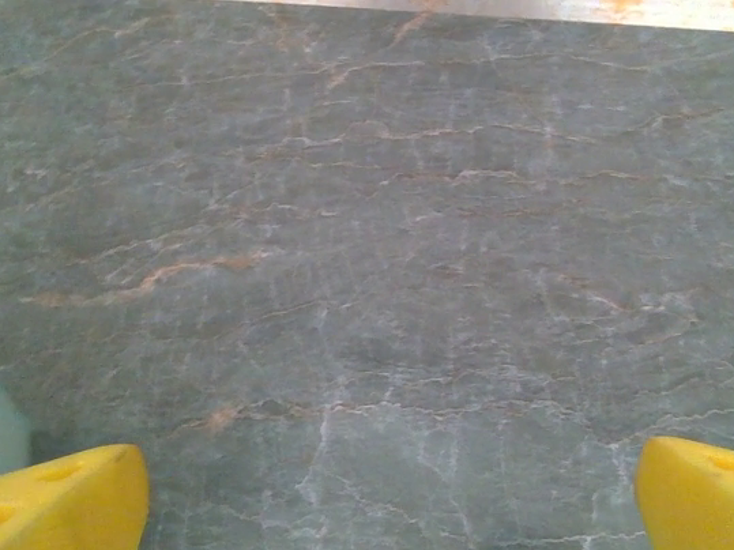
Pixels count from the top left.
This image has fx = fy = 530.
Which is closest to the camera between pixel (424, 218) and pixel (357, 71)?
Answer: pixel (424, 218)
How far is pixel (87, 157) from me, looking through this camera? Use millimeters. No need to be exact. Leave out the unit.
Answer: 431
Need depth of pixel (278, 181) from the camera. Use millimeters. No need to be exact. Leave out the unit.
Answer: 374
Pixel (514, 36) vs pixel (289, 532): is the first one farther from the camera? Yes or no?
Answer: Yes.
Find out if pixel (418, 441) is farther than 600mm from the camera
Yes or no?
Answer: No.
Measure pixel (278, 181) to pixel (357, 71), straight line. Use millimeters. No need to be exact. Leave out the unit.
Answer: 113
What is the distance between pixel (514, 36) and pixel (289, 532), measured point to point? Use millimeters. No need to be exact. Leave out the unit.
Answer: 363
